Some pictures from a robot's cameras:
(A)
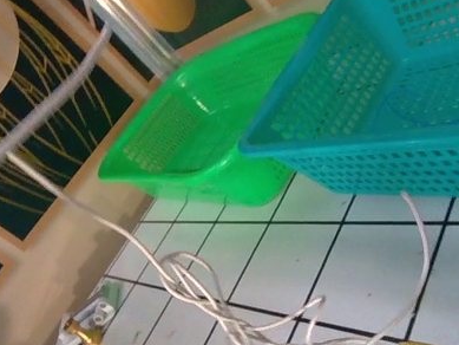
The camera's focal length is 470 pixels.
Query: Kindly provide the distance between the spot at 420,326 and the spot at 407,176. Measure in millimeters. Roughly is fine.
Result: About 111 millimetres.
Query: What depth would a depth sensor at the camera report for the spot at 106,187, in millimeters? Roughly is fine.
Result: About 804 millimetres.
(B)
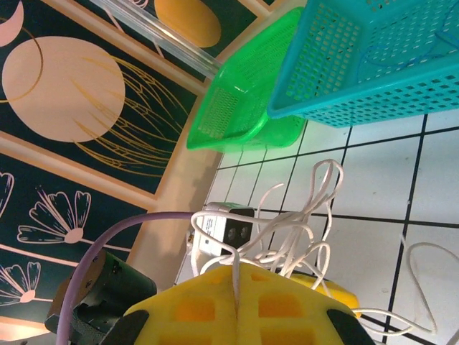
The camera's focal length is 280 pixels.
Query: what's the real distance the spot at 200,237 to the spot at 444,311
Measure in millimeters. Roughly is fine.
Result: About 206 millimetres.
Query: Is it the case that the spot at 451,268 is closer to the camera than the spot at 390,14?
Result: Yes.
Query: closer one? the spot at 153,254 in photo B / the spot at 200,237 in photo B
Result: The spot at 200,237 in photo B.
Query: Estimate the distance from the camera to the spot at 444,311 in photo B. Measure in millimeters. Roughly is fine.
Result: About 227 millimetres.
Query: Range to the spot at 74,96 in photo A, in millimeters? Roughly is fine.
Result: About 785 millimetres.
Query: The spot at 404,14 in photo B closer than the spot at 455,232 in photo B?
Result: No.
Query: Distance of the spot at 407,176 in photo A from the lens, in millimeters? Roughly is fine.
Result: About 352 millimetres.
